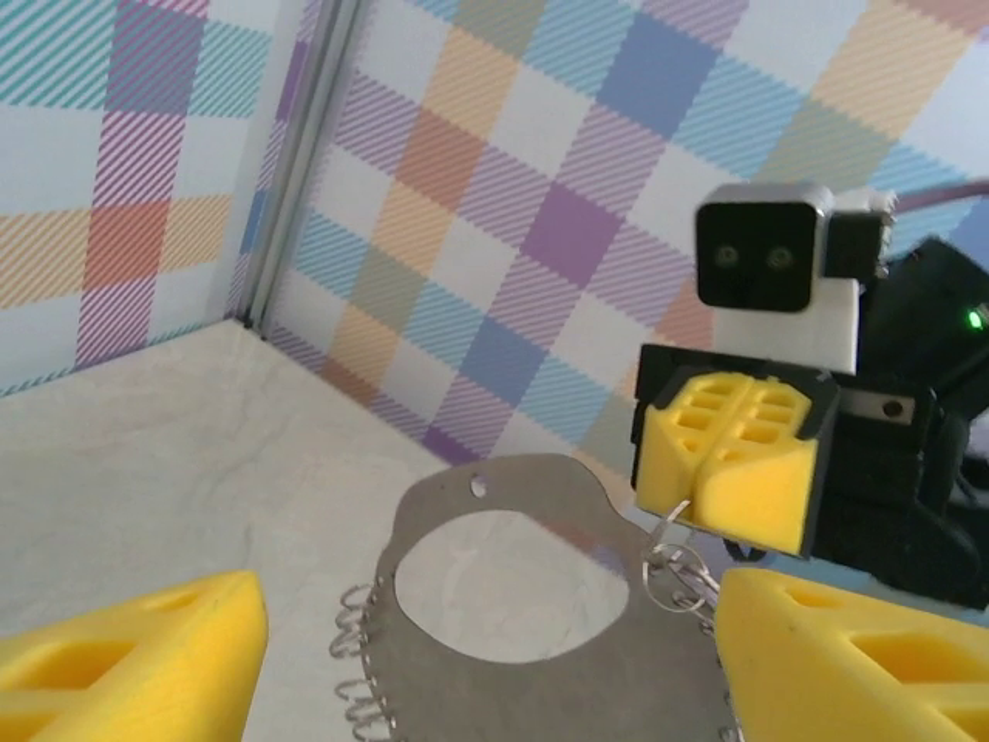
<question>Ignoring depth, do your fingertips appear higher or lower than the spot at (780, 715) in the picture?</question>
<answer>The fingertips are higher in the picture.</answer>
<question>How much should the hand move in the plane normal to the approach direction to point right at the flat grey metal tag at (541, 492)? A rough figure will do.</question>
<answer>To line the gripper up with the flat grey metal tag at (541, 492) in its own frame, it should move 2cm right and 4cm down.</answer>
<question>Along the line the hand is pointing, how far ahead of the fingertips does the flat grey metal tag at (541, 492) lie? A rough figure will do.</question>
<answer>The flat grey metal tag at (541, 492) is 8cm ahead.</answer>
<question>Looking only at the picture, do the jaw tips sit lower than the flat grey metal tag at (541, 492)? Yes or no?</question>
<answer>Yes.</answer>
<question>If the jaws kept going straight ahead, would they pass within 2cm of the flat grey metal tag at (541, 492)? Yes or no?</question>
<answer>no</answer>
